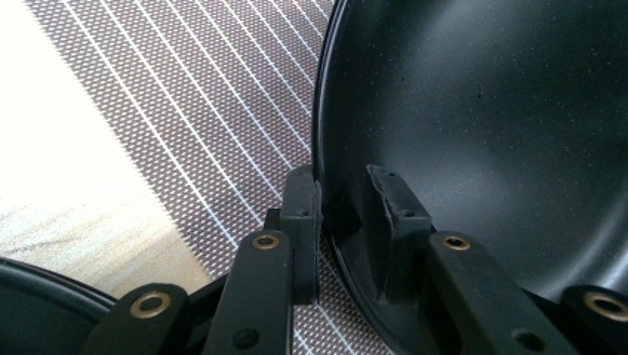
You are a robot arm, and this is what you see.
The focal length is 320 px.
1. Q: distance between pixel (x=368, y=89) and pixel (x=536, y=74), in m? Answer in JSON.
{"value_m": 0.094}
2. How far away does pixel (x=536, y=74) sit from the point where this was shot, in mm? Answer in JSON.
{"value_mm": 152}
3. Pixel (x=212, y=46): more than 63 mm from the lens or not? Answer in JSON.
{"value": true}
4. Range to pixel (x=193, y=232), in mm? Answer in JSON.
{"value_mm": 116}
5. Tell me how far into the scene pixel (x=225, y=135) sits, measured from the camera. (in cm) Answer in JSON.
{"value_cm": 13.4}
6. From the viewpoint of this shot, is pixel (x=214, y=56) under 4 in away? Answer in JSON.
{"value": false}
